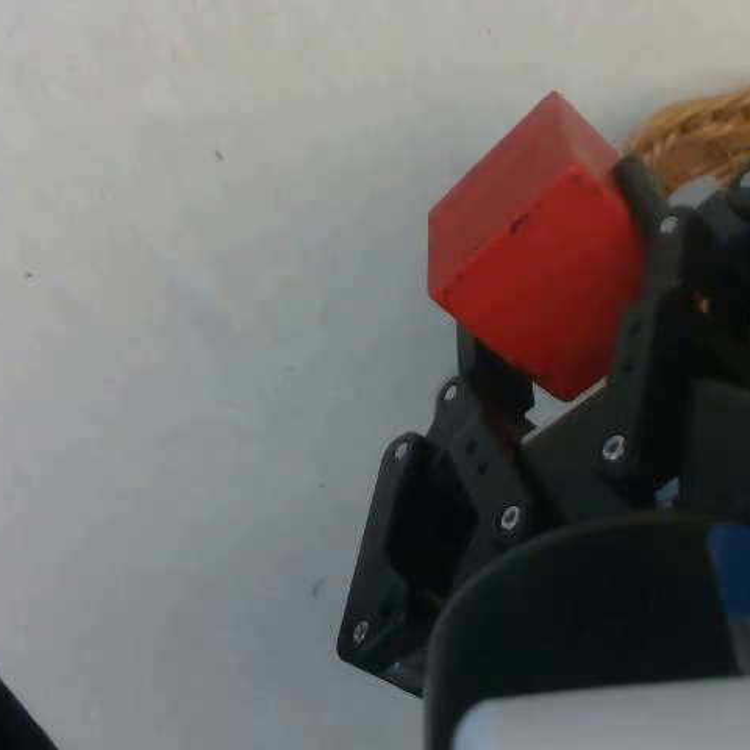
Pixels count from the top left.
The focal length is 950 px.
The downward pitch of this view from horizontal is 58°.
